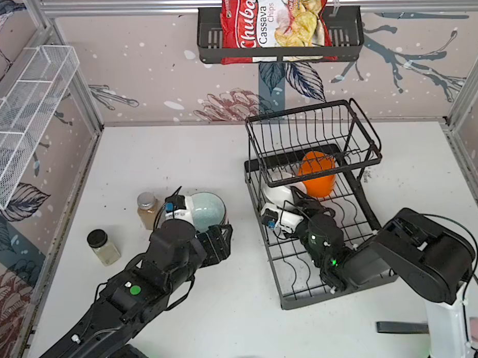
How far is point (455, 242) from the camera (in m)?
0.554
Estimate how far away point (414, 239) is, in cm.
60.4
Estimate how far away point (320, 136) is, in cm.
93.1
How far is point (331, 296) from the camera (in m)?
0.847
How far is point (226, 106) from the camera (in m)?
1.238
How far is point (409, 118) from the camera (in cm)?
128.2
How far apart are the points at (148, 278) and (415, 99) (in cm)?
100.8
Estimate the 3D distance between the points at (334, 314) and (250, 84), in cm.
69.5
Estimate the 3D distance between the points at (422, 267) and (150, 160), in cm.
84.2
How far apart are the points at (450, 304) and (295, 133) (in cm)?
49.8
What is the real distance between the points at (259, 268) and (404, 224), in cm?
43.2
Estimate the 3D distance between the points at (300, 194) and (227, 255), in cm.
29.3
